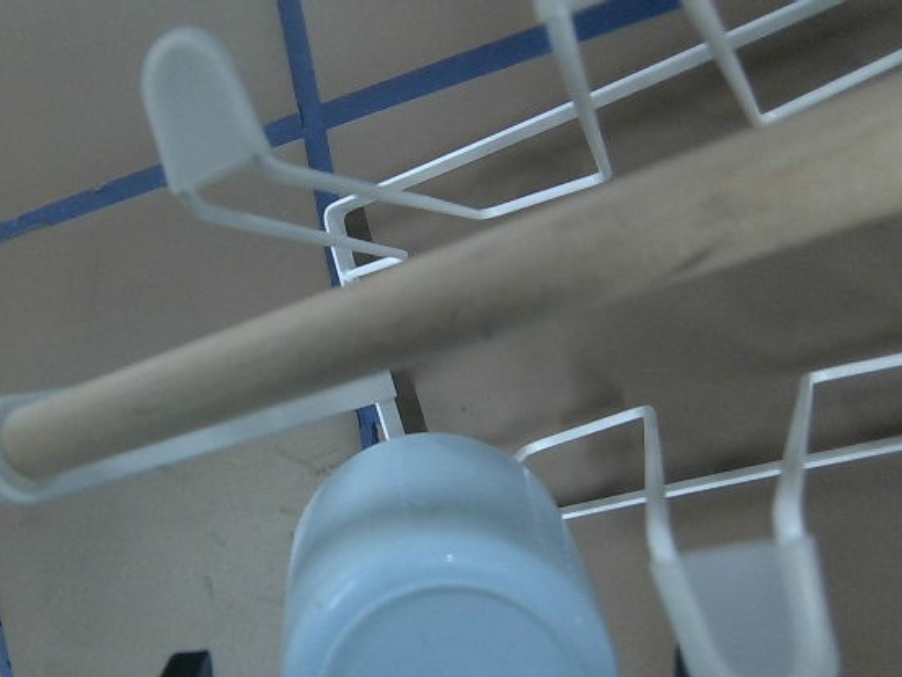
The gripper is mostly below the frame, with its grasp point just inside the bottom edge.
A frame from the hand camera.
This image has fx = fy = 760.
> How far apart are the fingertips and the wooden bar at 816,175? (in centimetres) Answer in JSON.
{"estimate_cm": 12}
